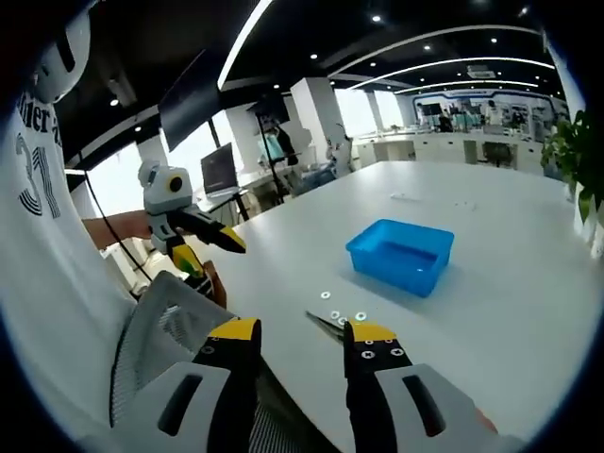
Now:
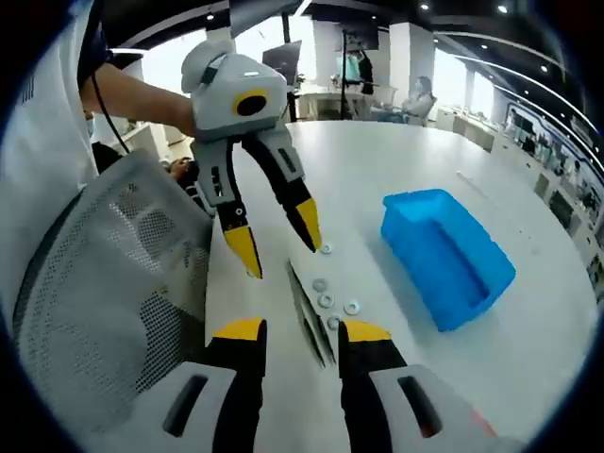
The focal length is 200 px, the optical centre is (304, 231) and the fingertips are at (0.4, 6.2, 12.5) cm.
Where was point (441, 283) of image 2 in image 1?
[407, 273]
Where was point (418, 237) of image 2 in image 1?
[380, 258]
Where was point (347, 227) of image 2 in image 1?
[331, 277]
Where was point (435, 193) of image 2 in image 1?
[378, 224]
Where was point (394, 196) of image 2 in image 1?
[352, 241]
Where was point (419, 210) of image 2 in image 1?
[373, 241]
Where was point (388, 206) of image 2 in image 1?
[350, 249]
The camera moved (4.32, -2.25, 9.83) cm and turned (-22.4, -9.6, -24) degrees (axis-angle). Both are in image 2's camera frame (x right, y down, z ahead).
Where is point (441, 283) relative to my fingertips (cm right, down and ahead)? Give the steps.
Match in image 1: (407, 273)
Lens distortion: too large to triangulate
Estimated depth ≈ 14.8 cm
Right of the camera ≈ 12.6 cm
Down from the camera ≈ 4.8 cm
From the fingertips = (right, down, depth) − fingertips = (12.6, 4.8, 14.8) − (0.4, 6.2, 12.5) = (12.2, -1.4, 2.3) cm
Between the fingers? no
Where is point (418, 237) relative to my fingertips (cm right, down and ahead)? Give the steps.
Match in image 1: (380, 258)
Lens distortion: too large to triangulate
Estimated depth ≈ 17.5 cm
Right of the camera ≈ 11.3 cm
Down from the camera ≈ 0.6 cm
From the fingertips = (right, down, depth) − fingertips = (11.3, 0.6, 17.5) − (0.4, 6.2, 12.5) = (10.9, -5.6, 5.0) cm
Between the fingers? no
